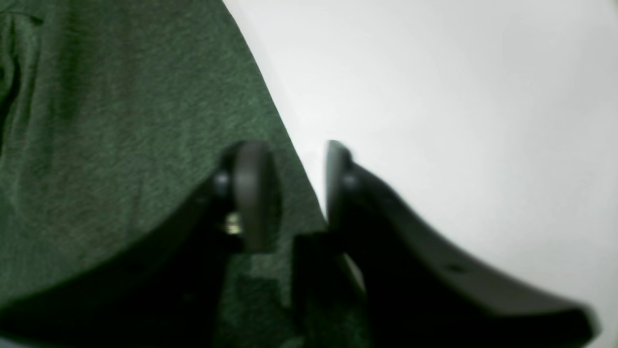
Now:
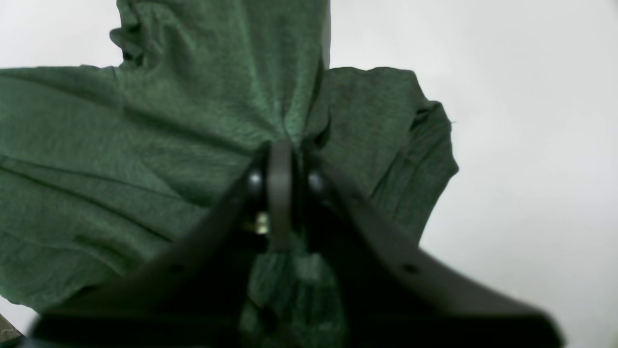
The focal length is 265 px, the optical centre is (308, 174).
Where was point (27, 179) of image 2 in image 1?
out of view
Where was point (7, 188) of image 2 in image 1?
out of view
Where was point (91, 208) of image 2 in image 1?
out of view
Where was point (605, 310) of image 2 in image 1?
out of view
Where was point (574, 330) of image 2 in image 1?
out of view
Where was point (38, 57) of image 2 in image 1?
out of view
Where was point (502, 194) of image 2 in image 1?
out of view
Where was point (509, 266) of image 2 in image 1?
out of view
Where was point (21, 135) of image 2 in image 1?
out of view
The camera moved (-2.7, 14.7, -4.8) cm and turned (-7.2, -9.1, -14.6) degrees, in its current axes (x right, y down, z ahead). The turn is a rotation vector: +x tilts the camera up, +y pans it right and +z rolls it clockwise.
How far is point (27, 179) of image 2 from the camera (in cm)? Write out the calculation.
Same point in image 1: out of view, so can't triangulate
Estimated depth ≈ 18.3 cm
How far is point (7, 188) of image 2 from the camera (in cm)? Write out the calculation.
Same point in image 1: out of view, so can't triangulate
Estimated depth ≈ 18.2 cm
